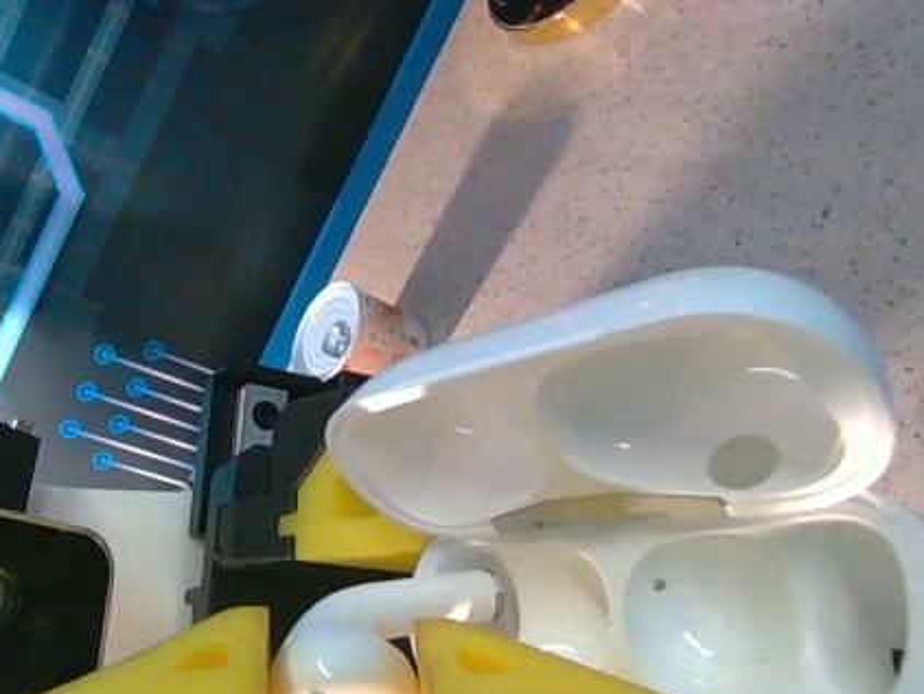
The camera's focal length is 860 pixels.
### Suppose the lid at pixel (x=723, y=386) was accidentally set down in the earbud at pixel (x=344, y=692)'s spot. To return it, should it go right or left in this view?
right

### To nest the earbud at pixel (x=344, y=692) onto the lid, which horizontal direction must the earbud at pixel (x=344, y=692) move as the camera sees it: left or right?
right

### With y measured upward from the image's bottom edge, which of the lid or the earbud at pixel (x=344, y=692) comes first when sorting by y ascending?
the earbud

